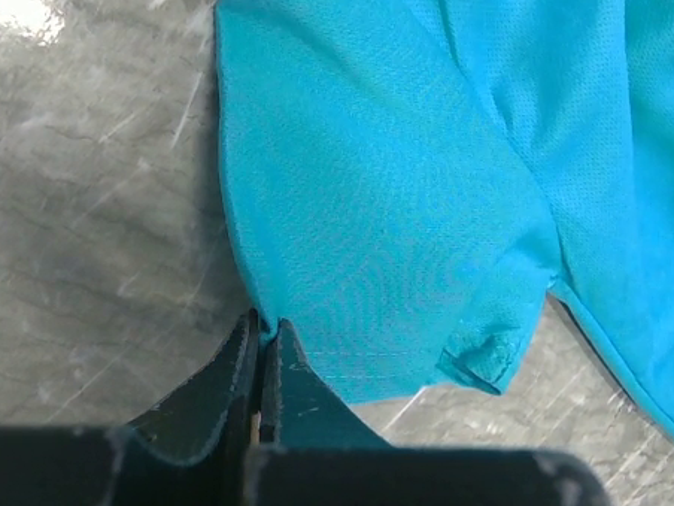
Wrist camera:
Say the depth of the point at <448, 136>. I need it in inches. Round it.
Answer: 7 inches
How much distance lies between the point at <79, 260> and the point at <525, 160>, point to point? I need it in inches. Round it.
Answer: 6 inches
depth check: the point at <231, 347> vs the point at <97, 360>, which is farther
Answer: The point at <97, 360>
